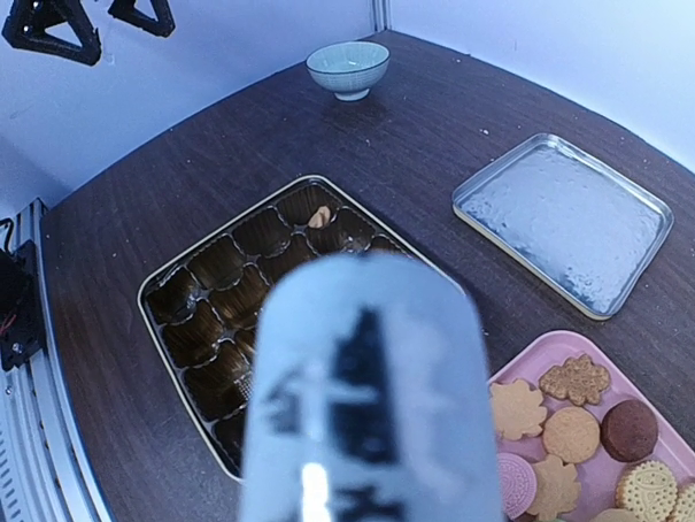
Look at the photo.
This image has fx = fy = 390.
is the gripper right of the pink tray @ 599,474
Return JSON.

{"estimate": false}

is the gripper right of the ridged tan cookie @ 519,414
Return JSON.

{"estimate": false}

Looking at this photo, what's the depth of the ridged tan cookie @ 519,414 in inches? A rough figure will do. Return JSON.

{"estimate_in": 9}

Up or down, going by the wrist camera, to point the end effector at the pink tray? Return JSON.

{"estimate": "down"}

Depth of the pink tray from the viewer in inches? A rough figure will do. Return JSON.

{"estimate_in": 8}

